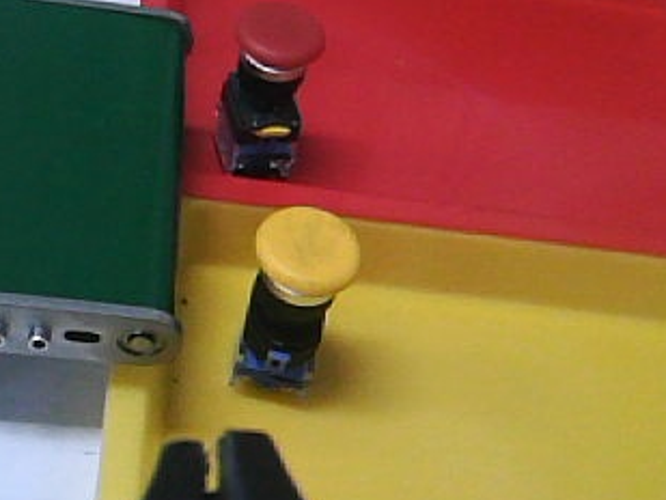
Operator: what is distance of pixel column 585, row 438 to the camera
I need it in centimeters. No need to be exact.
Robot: That's 44 cm.
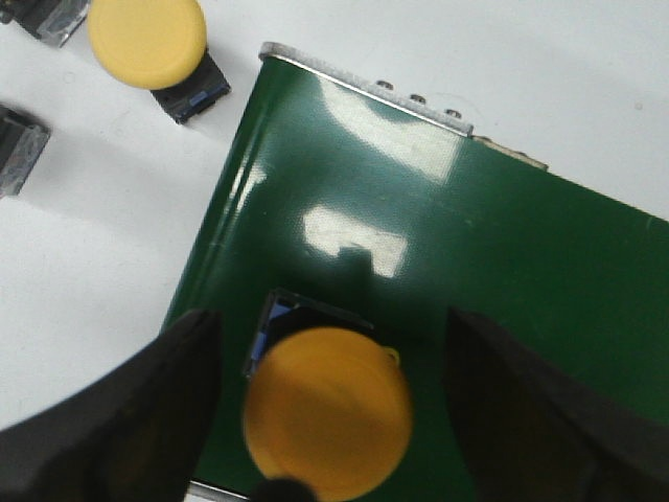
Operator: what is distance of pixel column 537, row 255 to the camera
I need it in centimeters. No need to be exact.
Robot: That's 19 cm.
